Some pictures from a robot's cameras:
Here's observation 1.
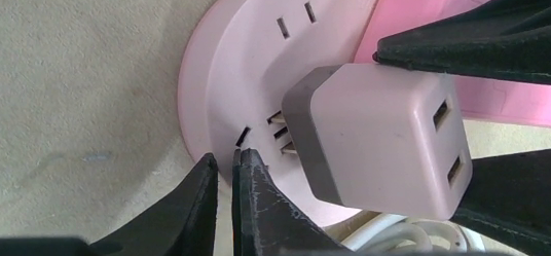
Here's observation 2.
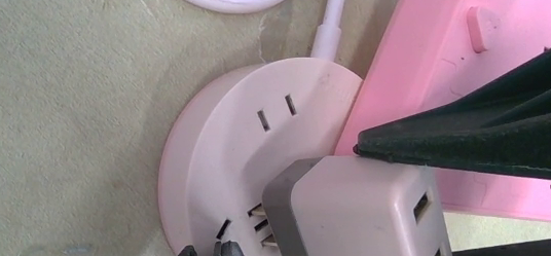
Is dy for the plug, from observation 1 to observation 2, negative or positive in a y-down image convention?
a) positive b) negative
a
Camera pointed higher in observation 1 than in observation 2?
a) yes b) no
b
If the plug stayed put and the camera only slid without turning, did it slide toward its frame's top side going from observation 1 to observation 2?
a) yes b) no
a
